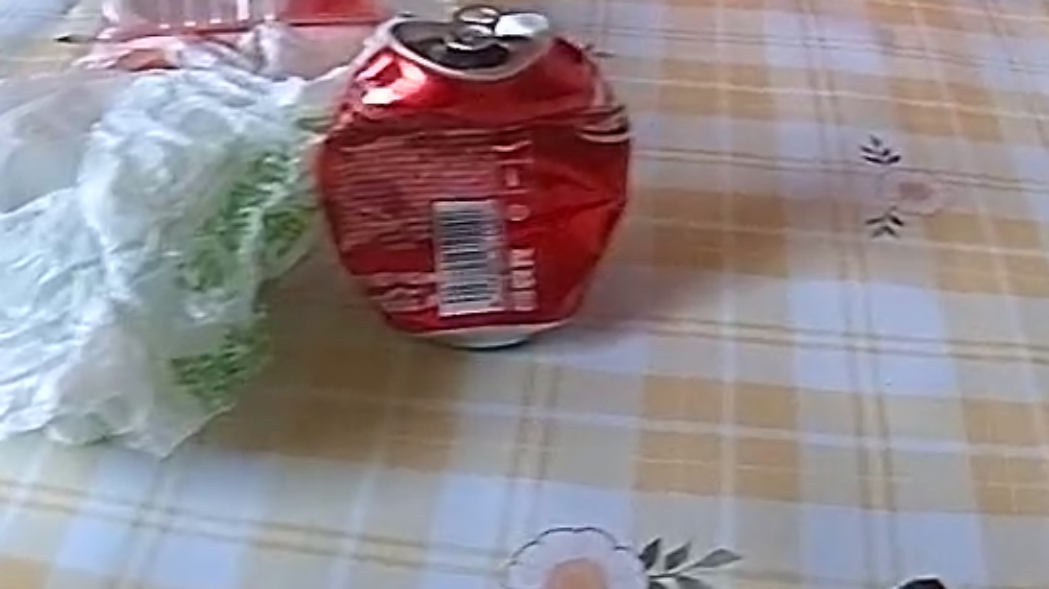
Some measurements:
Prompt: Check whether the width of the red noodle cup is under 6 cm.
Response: I can't spot any red noodle cup.

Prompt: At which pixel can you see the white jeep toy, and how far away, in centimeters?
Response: This photo doesn't show any white jeep toy.

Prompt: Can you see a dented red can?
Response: yes

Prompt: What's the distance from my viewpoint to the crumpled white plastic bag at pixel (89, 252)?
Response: 34.6 cm

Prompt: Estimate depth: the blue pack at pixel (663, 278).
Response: I can't answer that: there isn't a blue pack in the photo.

